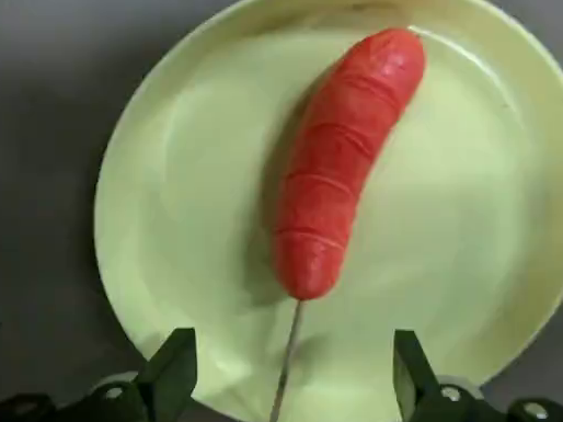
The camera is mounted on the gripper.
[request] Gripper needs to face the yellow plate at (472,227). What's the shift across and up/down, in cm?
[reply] 7.3 centimetres right, 3.8 centimetres up.
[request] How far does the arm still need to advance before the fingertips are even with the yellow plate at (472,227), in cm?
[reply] Approx. 3.2 centimetres.
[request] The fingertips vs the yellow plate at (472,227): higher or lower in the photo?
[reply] Lower.
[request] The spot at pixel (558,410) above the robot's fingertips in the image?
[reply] No.
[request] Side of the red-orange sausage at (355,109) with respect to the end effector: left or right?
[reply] Right.
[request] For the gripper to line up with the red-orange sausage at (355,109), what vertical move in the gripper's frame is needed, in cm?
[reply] 8.4 centimetres up.
